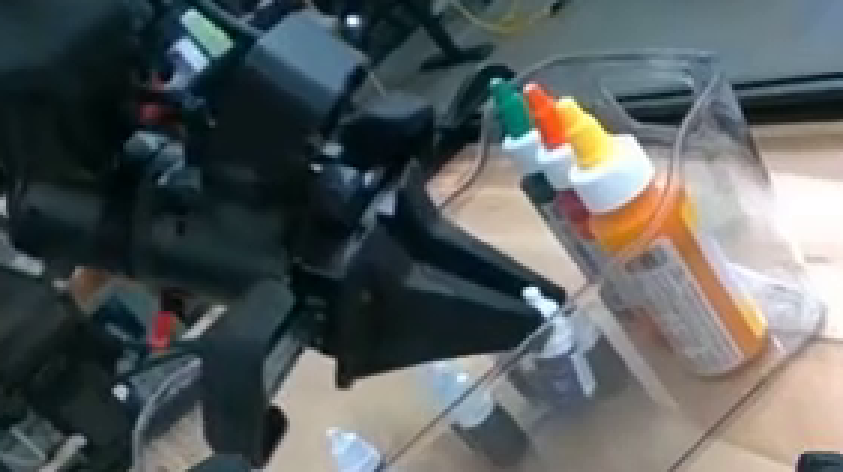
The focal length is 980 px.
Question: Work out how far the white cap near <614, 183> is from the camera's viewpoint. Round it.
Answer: Approx. 36 centimetres.

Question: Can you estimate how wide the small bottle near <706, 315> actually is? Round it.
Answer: Approx. 3 centimetres.

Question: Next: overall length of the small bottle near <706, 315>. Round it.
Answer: Approx. 11 centimetres.

